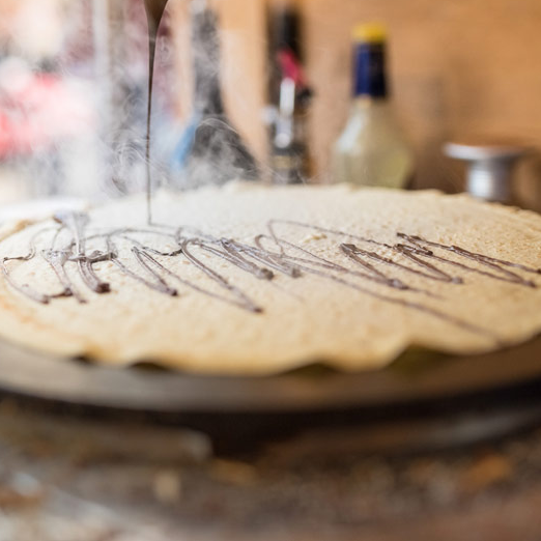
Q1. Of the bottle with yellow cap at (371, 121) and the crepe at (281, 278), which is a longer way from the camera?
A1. the bottle with yellow cap

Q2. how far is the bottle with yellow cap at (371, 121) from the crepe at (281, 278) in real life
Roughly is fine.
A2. 13 inches

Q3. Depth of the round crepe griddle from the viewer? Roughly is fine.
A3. 16 inches

